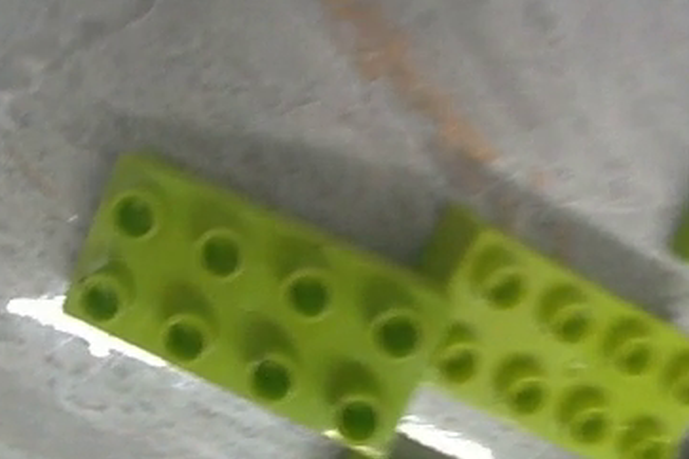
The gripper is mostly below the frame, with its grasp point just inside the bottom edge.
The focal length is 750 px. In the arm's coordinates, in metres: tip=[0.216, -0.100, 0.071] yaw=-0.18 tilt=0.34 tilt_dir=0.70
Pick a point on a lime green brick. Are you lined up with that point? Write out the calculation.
Lime green brick: at (317, 330)
Going straight down, the gripper lands at: (296, 331)
Gap right in the image: about 0.004 m
Gap up in the image: about 0.000 m
Image right, in the arm's axes = (cos(yaw), sin(yaw)) = (cos(-0.18), sin(-0.18)) = (0.984, -0.179)
Image up, in the arm's axes = (-sin(yaw), cos(yaw)) = (0.179, 0.984)
Move = gap right * image right + gap up * image up = 0.004 * (0.984, -0.179) + 0.000 * (0.179, 0.984) = (0.004, -0.001) m
Goal = tip + move = (0.216, -0.100) + (0.004, -0.001) = (0.220, -0.101) m
Distance to move = sqrt(0.004^2 + (-0.001)^2) = 0.004 m
Lined up (within 0.02 m)? 0.004 < 0.02, so yes
